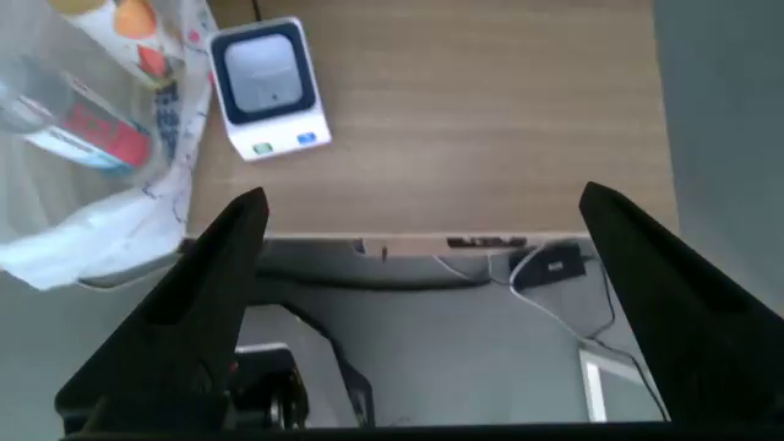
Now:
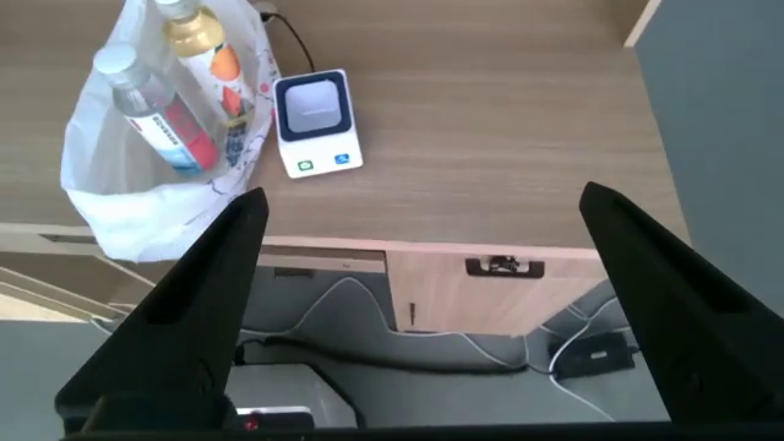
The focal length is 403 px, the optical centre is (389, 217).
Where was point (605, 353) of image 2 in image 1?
[561, 263]
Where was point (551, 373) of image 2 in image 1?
[512, 284]
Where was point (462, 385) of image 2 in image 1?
[430, 300]
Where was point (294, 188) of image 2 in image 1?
[252, 172]
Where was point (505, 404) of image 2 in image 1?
[469, 315]
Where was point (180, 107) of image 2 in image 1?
[84, 105]
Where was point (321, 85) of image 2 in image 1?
[271, 42]
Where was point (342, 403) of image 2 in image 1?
[319, 337]
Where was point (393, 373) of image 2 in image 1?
[364, 294]
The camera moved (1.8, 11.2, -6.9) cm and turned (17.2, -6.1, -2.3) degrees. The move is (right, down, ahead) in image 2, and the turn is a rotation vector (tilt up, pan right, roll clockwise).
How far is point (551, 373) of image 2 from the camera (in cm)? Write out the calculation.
Same point in image 1: (512, 284)
Lens distortion: small
With the camera's turn undone = (512, 284) rotated by (-17.2, 6.1, 2.3) degrees = (571, 432)
Disparity in y = 432 - 373 = 59 px
Pixels from centre = 432 - 217 = 215 px
Depth = (focal length * move down - pixels from centre * move ahead) / disparity = (403 * 11.2 - 215 * (-6.9)) / 59 = (4513.6 - (-1483.5)) / 59 = 5997.1 / 59 = 101.6 cm
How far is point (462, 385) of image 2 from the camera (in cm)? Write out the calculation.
Same point in image 1: (430, 300)
Lens distortion: small
With the camera's turn undone = (430, 300) rotated by (-17.2, 6.1, 2.3) degrees = (475, 445)
Disparity in y = 445 - 385 = 60 px
Pixels from centre = 445 - 217 = 228 px
Depth = (focal length * move down - pixels from centre * move ahead) / disparity = (403 * 11.2 - 228 * (-6.9)) / 60 = (4513.6 - (-1573.2)) / 60 = 6086.8 / 60 = 101.4 cm
